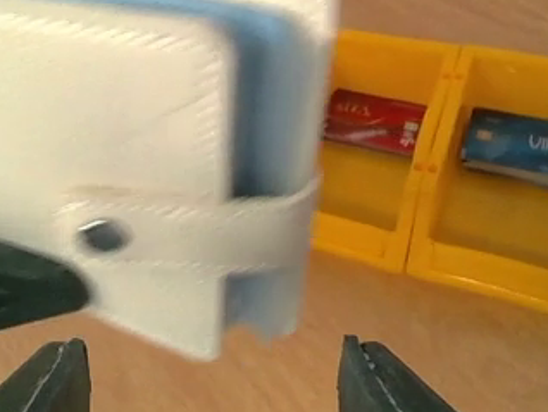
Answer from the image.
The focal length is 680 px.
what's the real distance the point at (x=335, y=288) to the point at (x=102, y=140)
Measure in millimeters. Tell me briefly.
Just about 413 mm.
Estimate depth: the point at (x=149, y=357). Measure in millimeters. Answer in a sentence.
It's roughly 515 mm from the lens.
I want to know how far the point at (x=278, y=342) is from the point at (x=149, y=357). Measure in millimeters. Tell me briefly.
Roughly 98 mm in a straight line.
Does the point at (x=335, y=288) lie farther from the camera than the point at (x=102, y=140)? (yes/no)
yes
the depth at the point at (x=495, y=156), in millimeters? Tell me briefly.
About 538 mm from the camera.
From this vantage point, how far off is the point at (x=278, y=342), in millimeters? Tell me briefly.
About 508 mm.
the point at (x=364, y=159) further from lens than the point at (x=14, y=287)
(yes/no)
yes
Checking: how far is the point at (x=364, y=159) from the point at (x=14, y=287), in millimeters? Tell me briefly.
approx 441 mm
